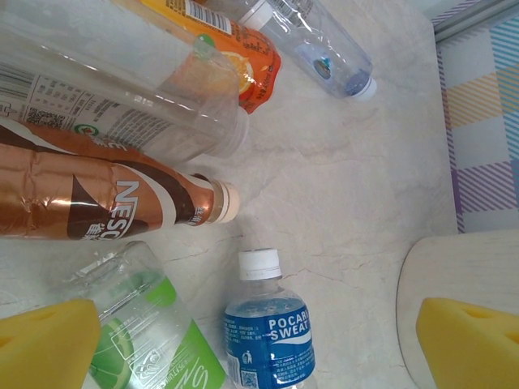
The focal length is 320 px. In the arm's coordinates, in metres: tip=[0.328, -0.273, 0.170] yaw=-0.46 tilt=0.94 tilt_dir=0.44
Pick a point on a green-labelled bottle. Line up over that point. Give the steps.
Green-labelled bottle: pixel (155, 349)
Spot straight below the gripper: (140, 296)
Offset right in the image ≈ 0.009 m
Offset up in the image ≈ -0.026 m
Image right, in the arm's axes = (cos(yaw), sin(yaw)) = (cos(-0.46), sin(-0.46)) = (0.896, -0.444)
Image up, in the arm's axes = (-sin(yaw), cos(yaw)) = (0.444, 0.896)
Move = offset right × image right + offset up × image up = 0.009 × (0.896, -0.444) + (-0.026) × (0.444, 0.896) = (-0.003, -0.027) m
New position = tip + move = (0.328, -0.273) + (-0.003, -0.027) = (0.325, -0.300) m
Distance to move = √((-0.003)² + (-0.027)²) = 0.027 m
Lined up already (within 0.02 m)? 0.027 ≥ 0.02, so no
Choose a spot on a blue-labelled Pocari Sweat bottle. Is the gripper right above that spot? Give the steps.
Blue-labelled Pocari Sweat bottle: pixel (268, 341)
Spot straight below the gripper: (140, 296)
Offset right in the image ≈ 0.085 m
Offset up in the image ≈ -0.032 m
Image right, in the arm's axes = (cos(yaw), sin(yaw)) = (cos(-0.46), sin(-0.46)) = (0.896, -0.444)
Image up, in the arm's axes = (-sin(yaw), cos(yaw)) = (0.444, 0.896)
Move = offset right × image right + offset up × image up = 0.085 × (0.896, -0.444) + (-0.032) × (0.444, 0.896) = (0.062, -0.066) m
New position = tip + move = (0.328, -0.273) + (0.062, -0.066) = (0.390, -0.339) m
Distance to move = √(0.062² + (-0.066)²) = 0.091 m
Lined up (within 0.02 m)? 0.091 ≥ 0.02, so no
